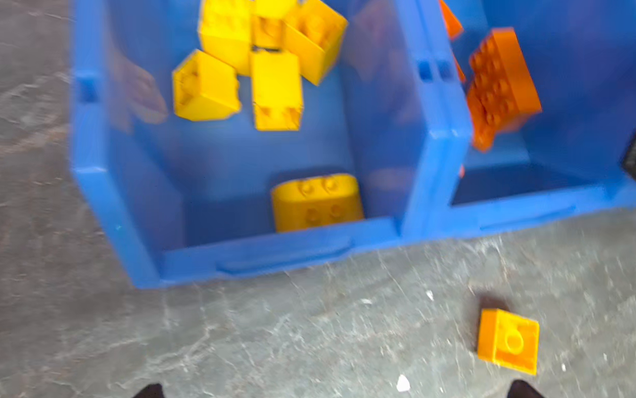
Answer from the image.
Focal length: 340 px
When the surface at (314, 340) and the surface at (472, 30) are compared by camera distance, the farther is the surface at (472, 30).
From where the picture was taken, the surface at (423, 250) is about 0.255 m away.
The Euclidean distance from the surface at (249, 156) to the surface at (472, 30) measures 0.230 m.
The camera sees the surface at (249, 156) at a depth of 0.253 m.
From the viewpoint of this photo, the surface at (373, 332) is 0.235 m away.
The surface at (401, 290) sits 0.245 m from the camera.
